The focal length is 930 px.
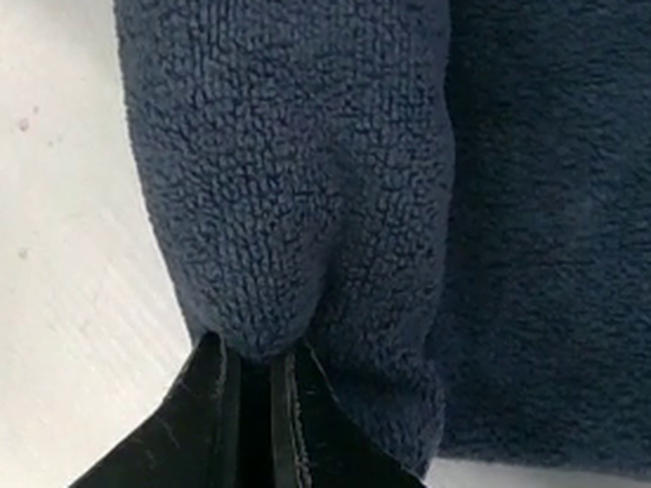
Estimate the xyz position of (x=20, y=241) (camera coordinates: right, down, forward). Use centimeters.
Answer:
(-7.7, -0.1, 22.9)

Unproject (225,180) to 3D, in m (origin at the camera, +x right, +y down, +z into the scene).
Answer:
(-0.014, -0.009, 0.130)

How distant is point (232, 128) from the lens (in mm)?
130

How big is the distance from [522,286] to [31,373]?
0.443 ft

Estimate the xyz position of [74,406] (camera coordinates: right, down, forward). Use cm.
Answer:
(-6.3, 4.1, 23.0)

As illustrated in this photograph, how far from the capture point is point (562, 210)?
0.512ft

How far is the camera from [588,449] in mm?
159

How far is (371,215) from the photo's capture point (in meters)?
0.140

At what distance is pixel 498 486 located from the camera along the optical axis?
0.177m

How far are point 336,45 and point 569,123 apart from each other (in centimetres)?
4.4

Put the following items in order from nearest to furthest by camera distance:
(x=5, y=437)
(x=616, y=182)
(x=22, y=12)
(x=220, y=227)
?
(x=220, y=227)
(x=616, y=182)
(x=22, y=12)
(x=5, y=437)

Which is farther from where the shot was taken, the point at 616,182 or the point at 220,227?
the point at 616,182

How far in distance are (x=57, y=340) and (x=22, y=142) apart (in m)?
0.050

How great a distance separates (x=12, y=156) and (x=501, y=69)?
0.126 metres

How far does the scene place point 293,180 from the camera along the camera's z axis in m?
0.132

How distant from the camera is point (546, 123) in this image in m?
0.155

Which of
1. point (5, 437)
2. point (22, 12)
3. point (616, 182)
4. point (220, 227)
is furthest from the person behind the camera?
point (5, 437)

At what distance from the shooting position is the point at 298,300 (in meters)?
0.133

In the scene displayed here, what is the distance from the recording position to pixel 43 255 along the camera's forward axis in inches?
8.87

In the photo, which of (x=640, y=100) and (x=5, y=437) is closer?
(x=640, y=100)

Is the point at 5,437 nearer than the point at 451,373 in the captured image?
No
